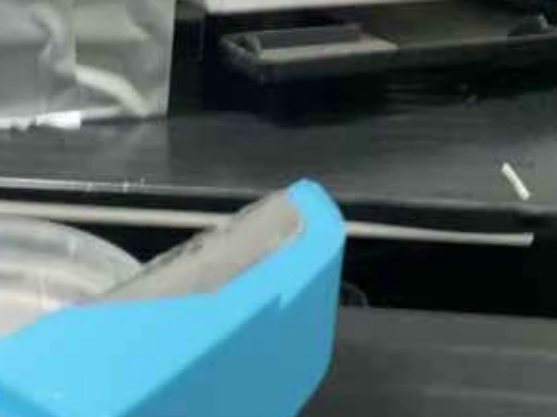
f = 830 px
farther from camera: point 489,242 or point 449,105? Point 449,105
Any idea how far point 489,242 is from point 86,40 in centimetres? 16.9 cm
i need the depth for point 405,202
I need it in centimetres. 28.4 cm
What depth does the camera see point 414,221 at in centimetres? 28.4 cm
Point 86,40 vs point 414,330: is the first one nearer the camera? Nope
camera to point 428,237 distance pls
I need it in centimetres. 28.6 cm
